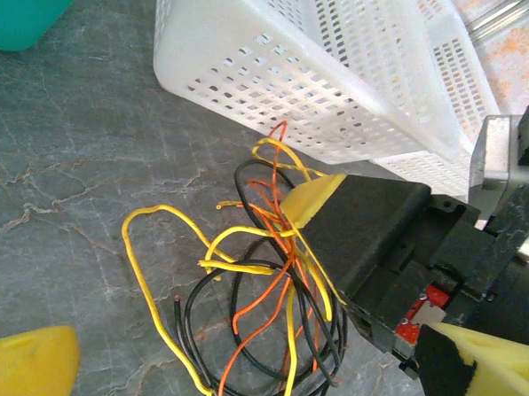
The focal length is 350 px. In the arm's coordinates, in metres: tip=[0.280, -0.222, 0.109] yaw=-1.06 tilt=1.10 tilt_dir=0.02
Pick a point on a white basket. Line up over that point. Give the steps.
White basket: at (344, 68)
Spot straight below the gripper: (103, 358)
Offset right in the picture ≈ 0.058 m
Offset up in the picture ≈ 0.135 m
Picture right, in the arm's axes = (cos(yaw), sin(yaw)) = (cos(-1.06), sin(-1.06)) = (0.489, -0.872)
Picture up, in the arm's axes = (-sin(yaw), cos(yaw)) = (0.872, 0.489)
Move = offset right * picture right + offset up * picture up = 0.058 * (0.489, -0.872) + 0.135 * (0.872, 0.489) = (0.146, 0.015) m
New position = tip + move = (0.280, -0.222) + (0.146, 0.015) = (0.426, -0.207) m
Length of the move = sqrt(0.146^2 + 0.015^2) = 0.147 m
Already lined up (within 0.02 m)? 0.147 >= 0.02, so no
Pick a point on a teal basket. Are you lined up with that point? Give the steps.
Teal basket: at (9, 26)
Spot straight below the gripper: (103, 358)
Offset right in the picture ≈ -0.076 m
Offset up in the picture ≈ 0.125 m
Picture right, in the arm's axes = (cos(yaw), sin(yaw)) = (cos(-1.06), sin(-1.06)) = (0.489, -0.872)
Picture up, in the arm's axes = (-sin(yaw), cos(yaw)) = (0.872, 0.489)
Move = offset right * picture right + offset up * picture up = -0.076 * (0.489, -0.872) + 0.125 * (0.872, 0.489) = (0.072, 0.127) m
New position = tip + move = (0.280, -0.222) + (0.072, 0.127) = (0.352, -0.095) m
Length of the move = sqrt(0.072^2 + 0.127^2) = 0.146 m
Lined up (within 0.02 m)? 0.146 >= 0.02, so no
